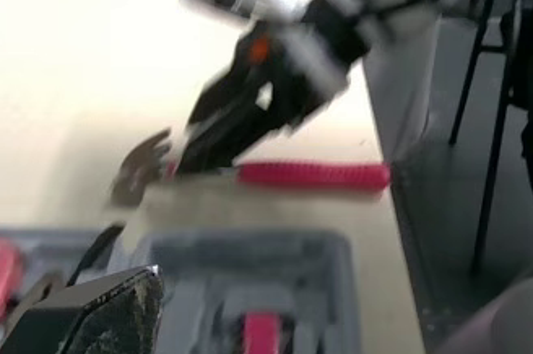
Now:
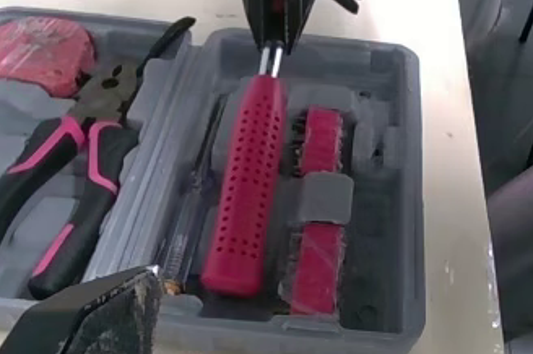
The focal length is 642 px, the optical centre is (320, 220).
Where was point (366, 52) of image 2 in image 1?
[296, 243]
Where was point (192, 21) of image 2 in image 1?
[121, 228]
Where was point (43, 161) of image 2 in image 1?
out of view
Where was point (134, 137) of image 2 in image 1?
out of view
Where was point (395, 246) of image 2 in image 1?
out of view
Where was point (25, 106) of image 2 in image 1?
out of view
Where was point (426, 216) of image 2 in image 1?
out of view
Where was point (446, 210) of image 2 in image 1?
out of view
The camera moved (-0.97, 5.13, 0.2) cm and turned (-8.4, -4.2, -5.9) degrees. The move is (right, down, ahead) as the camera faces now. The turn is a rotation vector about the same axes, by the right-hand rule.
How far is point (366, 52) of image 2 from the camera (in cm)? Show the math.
Same point in image 1: (296, 243)
Lens distortion: small
Without the rotation = (296, 243) rotated by (8.4, 4.2, 5.9) degrees = (346, 149)
Parallax in y = 149 - 52 = 97 px
Pixels from centre = 149 - 220 = -71 px
Depth = (focal length · move down - pixels from centre · move ahead) / parallax = (642 · 5.13 - (-71) · 0.2) / 97 = (3293.46 - (-14.2)) / 97 = 3307.66 / 97 = 34.1 cm
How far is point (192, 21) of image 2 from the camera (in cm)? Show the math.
Same point in image 1: (121, 228)
Lens distortion: small
Without the rotation = (121, 228) rotated by (8.4, 4.2, 5.9) degrees = (175, 116)
Parallax in y = 116 - 21 = 95 px
Pixels from centre = 116 - 220 = -104 px
Depth = (focal length · move down - pixels from centre · move ahead) / parallax = (642 · 5.13 - (-104) · 0.2) / 95 = (3293.46 - (-20.8)) / 95 = 3314.26 / 95 = 34.9 cm
